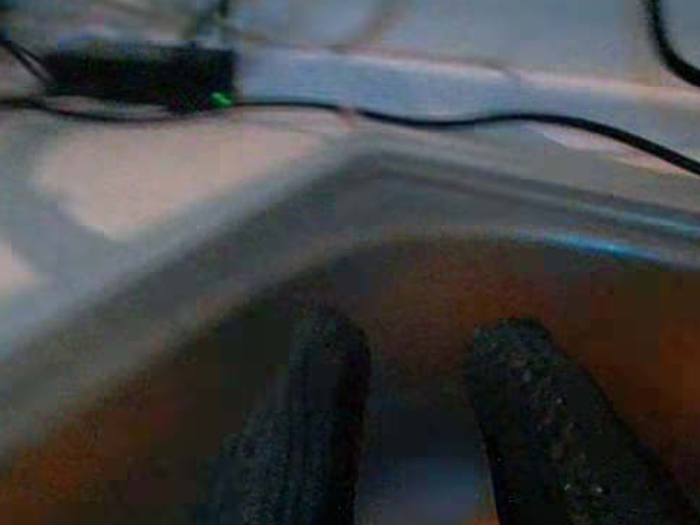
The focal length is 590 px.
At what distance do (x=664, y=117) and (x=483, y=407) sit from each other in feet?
0.837

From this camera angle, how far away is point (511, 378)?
8.1cm

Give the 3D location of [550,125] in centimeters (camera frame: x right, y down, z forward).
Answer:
(11.0, -7.5, 31.6)

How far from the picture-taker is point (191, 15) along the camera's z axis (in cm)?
40.5

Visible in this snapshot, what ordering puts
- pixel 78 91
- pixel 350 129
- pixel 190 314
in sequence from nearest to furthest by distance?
pixel 190 314, pixel 350 129, pixel 78 91

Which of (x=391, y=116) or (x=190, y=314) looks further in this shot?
(x=391, y=116)

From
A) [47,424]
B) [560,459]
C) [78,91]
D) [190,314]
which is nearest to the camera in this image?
[560,459]

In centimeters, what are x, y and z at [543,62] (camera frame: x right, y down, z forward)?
(10.4, -10.8, 31.2)

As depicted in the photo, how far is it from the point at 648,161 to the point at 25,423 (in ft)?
0.947

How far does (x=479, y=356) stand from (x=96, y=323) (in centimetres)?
14.2

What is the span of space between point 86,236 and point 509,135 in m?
0.222

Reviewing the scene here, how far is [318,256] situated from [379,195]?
0.178 feet

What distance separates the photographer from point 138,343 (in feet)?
0.607

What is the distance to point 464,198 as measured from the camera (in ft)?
0.890

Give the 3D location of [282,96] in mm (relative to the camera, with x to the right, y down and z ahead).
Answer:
(-45, -109, 389)

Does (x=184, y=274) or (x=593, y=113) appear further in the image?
(x=593, y=113)

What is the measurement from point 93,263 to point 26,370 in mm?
61

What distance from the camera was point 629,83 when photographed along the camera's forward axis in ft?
0.949

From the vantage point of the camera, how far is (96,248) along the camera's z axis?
0.766ft

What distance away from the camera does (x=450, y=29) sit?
12.99 inches

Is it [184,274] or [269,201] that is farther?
[269,201]

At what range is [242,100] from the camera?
1.283 ft

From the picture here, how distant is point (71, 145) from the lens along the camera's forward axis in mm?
330
